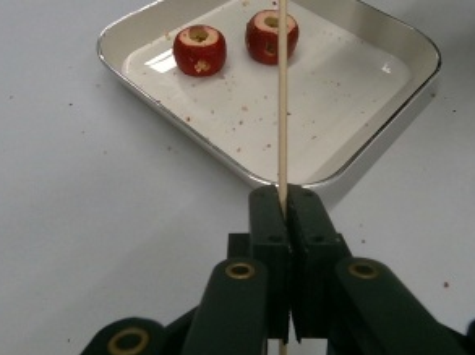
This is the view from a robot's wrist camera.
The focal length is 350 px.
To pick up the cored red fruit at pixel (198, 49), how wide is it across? 1.1 inches
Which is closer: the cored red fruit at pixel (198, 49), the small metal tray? the cored red fruit
